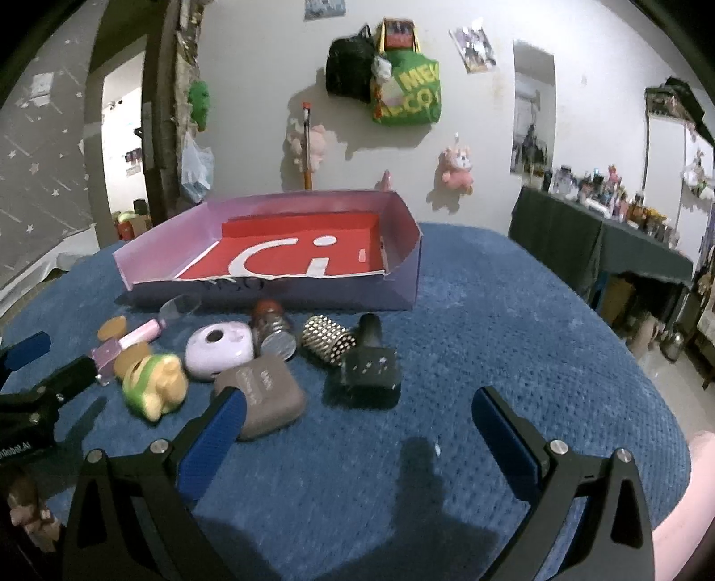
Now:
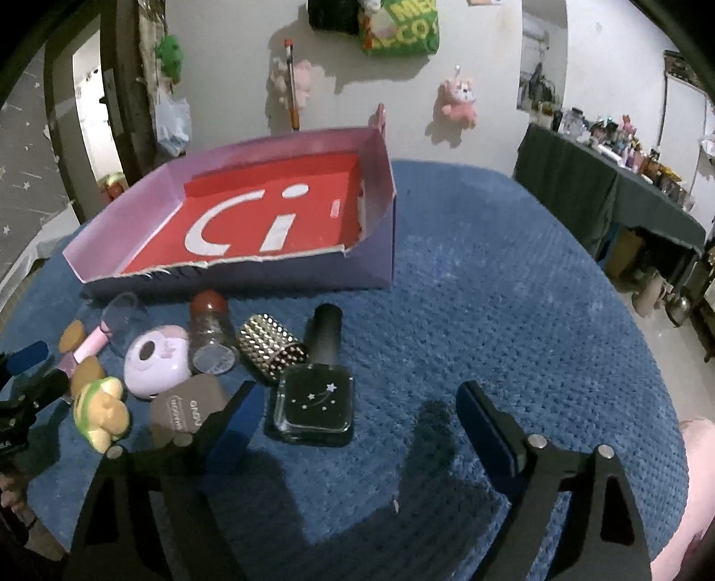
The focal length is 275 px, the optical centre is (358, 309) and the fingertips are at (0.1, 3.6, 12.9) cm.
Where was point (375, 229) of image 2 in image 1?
[405, 262]
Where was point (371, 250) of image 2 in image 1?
[402, 277]
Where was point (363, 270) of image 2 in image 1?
[395, 293]
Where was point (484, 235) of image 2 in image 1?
[482, 276]
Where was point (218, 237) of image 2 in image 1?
[261, 269]
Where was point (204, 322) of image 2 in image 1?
[269, 319]
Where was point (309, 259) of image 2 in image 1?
[355, 279]
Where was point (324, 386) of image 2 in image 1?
[378, 358]
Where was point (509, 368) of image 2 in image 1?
[508, 359]
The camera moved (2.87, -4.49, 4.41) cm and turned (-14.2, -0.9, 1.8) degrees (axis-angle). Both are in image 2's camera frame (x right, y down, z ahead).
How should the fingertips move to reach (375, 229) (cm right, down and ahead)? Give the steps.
Same point in image 1: (405, 262)
Lens distortion: small
Without the rotation = (405, 262) rotated by (14.2, 0.9, -1.8) degrees = (411, 185)
Shift in y = 185 - 229 = -44 px
Pixels from centre = 185 - 309 = -124 px
Depth = (focal length * move down - pixels from centre * move ahead) / shift = (275 * (-4.49) - (-124) * 4.41) / (-44) = (-1234.75 - (-546.84)) / (-44) = -687.91 / (-44) = 15.6 cm
Right of the camera: about 1.0 cm
Down from the camera: about -4.7 cm
From the fingertips = (right, down, depth) - fingertips = (1.0, -4.7, 15.6) - (0.1, 3.6, 12.9) = (0.9, -8.3, 2.7) cm
Between the fingers? no
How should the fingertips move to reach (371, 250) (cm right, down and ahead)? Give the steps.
Same point in image 1: (402, 277)
Lens distortion: small
Without the rotation = (402, 277) rotated by (14.2, 0.9, -1.8) degrees = (407, 203)
Shift in y = 203 - 250 = -47 px
Pixels from centre = 203 - 309 = -106 px
Depth = (focal length * move down - pixels from centre * move ahead) / shift = (275 * (-4.49) - (-106) * 4.41) / (-47) = (-1234.75 - (-467.46)) / (-47) = -767.29 / (-47) = 16.3 cm
Right of the camera = (x - centre x) * depth / focal length = (371 - 358) * 16.3 / 275 = 0.8 cm
Down from the camera = (y - centre y) * depth / focal length = (250 - 309) * 16.3 / 275 = -3.5 cm
From the fingertips = (right, down, depth) - fingertips = (0.8, -3.5, 16.3) - (0.1, 3.6, 12.9) = (0.7, -7.1, 3.4) cm
Between the fingers? no
